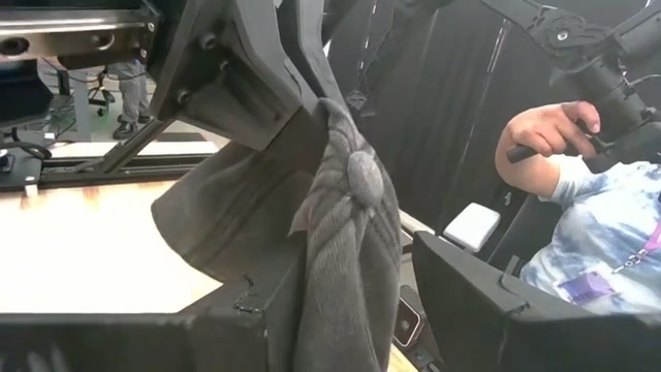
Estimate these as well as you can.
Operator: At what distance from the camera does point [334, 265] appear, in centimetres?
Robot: Approximately 9.1 cm.
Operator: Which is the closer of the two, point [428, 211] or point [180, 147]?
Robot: Point [180, 147].
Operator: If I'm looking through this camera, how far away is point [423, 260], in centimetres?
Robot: Approximately 9.5 cm.
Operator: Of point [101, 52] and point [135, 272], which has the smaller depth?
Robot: Point [101, 52].
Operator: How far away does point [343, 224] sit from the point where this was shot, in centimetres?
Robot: Approximately 9.6 cm.
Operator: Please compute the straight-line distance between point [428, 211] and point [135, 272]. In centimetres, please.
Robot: Approximately 206.8 cm.
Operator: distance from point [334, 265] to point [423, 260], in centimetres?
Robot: Approximately 2.6 cm.
